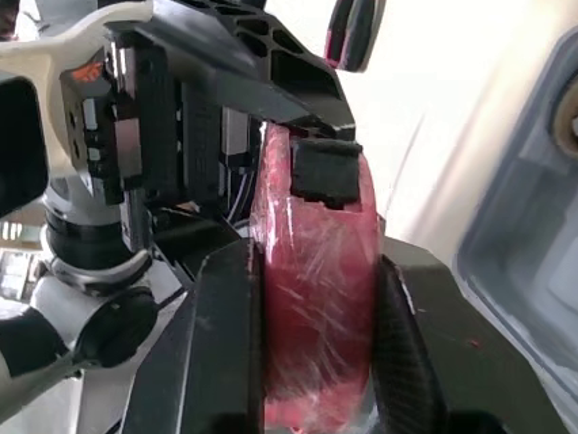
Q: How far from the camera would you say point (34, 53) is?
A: 17.3 cm.
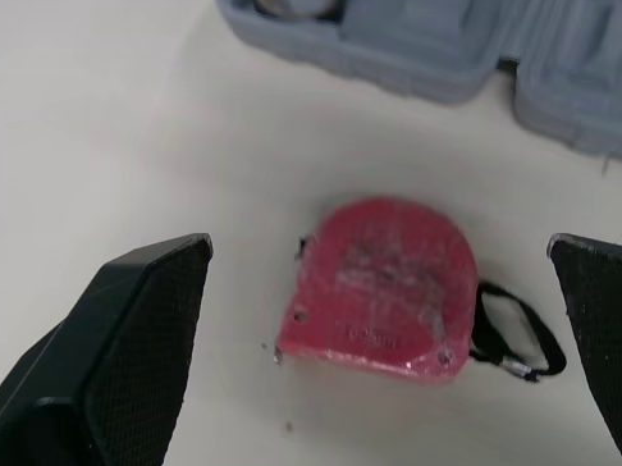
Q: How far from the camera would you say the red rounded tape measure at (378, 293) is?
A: 15.3 cm.
